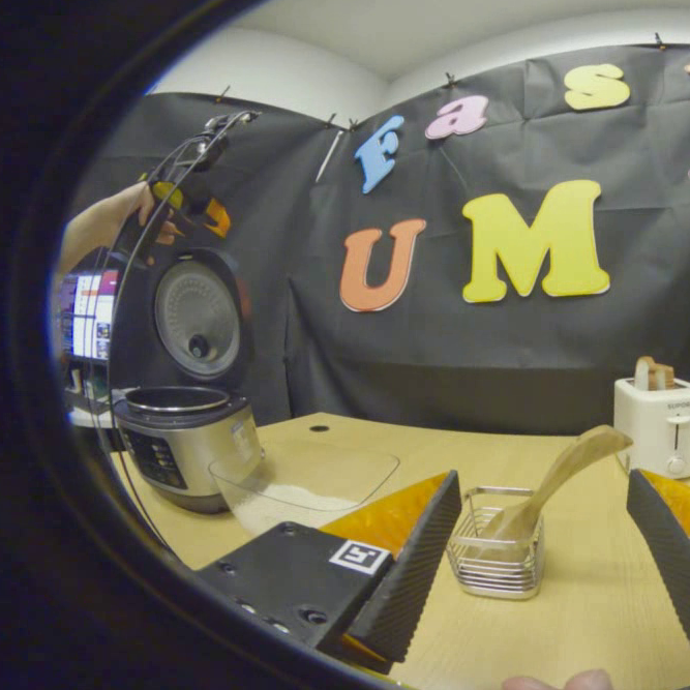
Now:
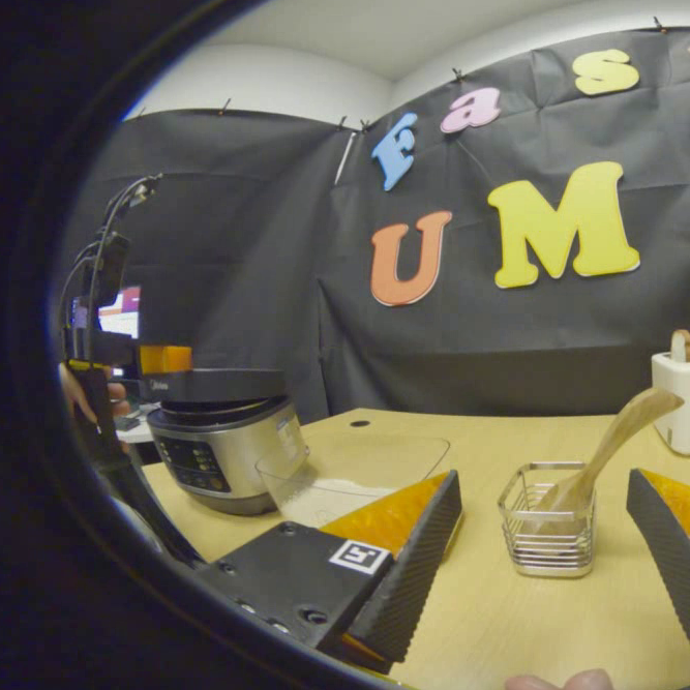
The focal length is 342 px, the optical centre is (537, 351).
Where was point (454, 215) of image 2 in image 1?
[428, 224]
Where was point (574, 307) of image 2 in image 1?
[540, 327]
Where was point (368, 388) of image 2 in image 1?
[330, 393]
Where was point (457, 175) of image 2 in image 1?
[436, 183]
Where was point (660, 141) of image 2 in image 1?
[643, 162]
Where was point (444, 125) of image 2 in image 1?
[429, 131]
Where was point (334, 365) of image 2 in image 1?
[298, 368]
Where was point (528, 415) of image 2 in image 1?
[486, 432]
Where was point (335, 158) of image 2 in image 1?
[319, 156]
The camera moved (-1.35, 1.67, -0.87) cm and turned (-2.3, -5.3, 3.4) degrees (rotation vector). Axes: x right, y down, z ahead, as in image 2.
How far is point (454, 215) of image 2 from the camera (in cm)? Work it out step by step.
Match in image 1: (428, 224)
Lens distortion: too large to triangulate
Depth ≈ 86.9 cm
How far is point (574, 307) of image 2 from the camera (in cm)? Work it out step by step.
Match in image 1: (540, 327)
Lens distortion: small
Without the rotation = (540, 327) rotated by (2.3, 5.3, -3.4) degrees = (570, 312)
Shift in y = 312 − 307 = 5 px, too small to triangulate
Depth ≈ 74.7 cm
